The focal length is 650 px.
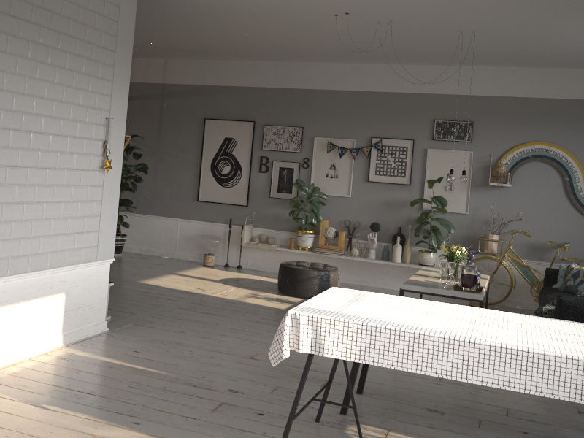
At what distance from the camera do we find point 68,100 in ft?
15.1

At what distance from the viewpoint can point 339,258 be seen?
8.94 metres

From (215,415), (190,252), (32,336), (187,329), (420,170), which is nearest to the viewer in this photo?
(215,415)

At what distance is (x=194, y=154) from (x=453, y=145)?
3.77 meters

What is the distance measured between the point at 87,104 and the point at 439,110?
5.03m

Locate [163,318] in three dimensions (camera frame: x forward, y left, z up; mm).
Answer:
(6007, 1179, -905)

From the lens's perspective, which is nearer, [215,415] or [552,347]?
[552,347]

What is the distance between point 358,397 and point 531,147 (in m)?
4.90

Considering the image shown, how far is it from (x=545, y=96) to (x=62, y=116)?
234 inches

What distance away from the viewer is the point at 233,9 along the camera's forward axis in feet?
20.5

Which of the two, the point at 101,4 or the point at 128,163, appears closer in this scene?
the point at 101,4

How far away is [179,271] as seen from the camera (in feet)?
28.2

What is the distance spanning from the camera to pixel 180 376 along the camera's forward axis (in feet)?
14.7

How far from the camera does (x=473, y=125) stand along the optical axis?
27.1 ft

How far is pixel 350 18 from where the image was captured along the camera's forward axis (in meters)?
6.24

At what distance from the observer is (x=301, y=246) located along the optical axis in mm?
8789

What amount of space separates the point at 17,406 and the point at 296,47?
18.2ft

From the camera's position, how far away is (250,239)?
927cm

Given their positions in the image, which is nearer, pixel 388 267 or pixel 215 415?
pixel 215 415

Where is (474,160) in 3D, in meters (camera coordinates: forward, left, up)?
(8.29, -2.35, 0.76)

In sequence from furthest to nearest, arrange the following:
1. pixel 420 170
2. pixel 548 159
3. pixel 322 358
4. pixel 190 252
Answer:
pixel 190 252, pixel 420 170, pixel 548 159, pixel 322 358

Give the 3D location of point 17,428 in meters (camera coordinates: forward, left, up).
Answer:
(3.42, 1.41, -1.07)

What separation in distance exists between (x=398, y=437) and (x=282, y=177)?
570 cm
